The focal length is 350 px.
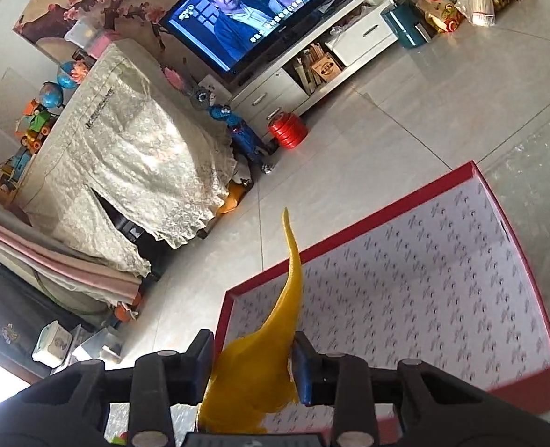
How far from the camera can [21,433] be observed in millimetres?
43

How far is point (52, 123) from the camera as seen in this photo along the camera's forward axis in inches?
76.06

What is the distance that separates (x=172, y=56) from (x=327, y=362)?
7.877 ft

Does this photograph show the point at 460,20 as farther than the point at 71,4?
No

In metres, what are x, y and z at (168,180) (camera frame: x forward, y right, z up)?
(1.832, -0.574, 0.238)

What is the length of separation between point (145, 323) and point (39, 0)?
244.1 cm

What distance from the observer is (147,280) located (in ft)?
7.340

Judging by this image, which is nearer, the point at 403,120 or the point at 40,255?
the point at 403,120

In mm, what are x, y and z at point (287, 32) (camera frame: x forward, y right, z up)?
(1886, 91, 1150)

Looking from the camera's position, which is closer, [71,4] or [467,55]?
[467,55]

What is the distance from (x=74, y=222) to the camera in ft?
6.477

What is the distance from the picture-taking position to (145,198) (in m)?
1.840

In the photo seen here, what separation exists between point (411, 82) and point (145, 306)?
198.6cm

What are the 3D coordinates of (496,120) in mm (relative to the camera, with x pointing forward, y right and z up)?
(931, 713, 348)

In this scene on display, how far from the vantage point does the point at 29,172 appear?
1997 millimetres

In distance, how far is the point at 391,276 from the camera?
0.336 metres

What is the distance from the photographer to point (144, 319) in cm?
197.3

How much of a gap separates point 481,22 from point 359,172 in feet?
3.361

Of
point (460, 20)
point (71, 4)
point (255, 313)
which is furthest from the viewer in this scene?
point (71, 4)

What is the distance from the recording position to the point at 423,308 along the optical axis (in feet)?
1.020

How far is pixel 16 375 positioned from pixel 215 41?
2475 mm

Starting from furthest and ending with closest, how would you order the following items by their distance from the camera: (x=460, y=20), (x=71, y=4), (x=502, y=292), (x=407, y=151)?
(x=71, y=4)
(x=460, y=20)
(x=407, y=151)
(x=502, y=292)

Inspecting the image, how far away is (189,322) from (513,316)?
150.3 centimetres
